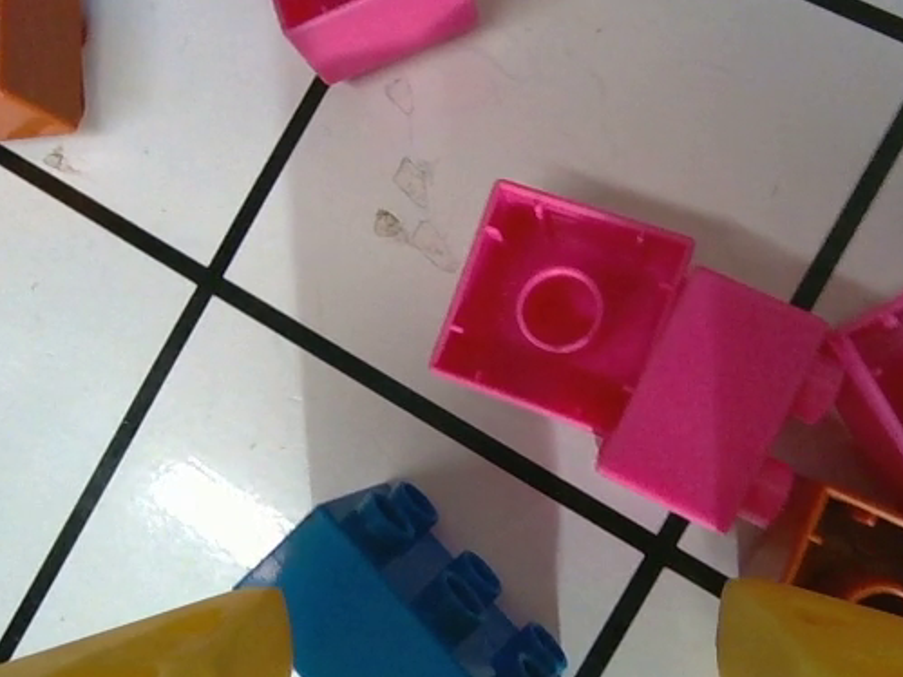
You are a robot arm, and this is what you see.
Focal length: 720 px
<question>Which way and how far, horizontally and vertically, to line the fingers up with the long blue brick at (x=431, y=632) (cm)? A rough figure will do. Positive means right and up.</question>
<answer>[-1, -1]</answer>
